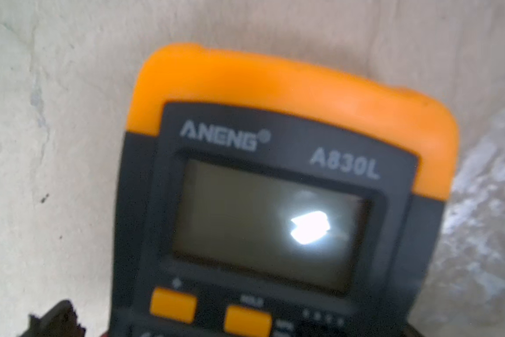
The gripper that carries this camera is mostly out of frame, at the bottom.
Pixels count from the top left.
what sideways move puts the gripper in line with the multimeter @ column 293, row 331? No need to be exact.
17 mm right
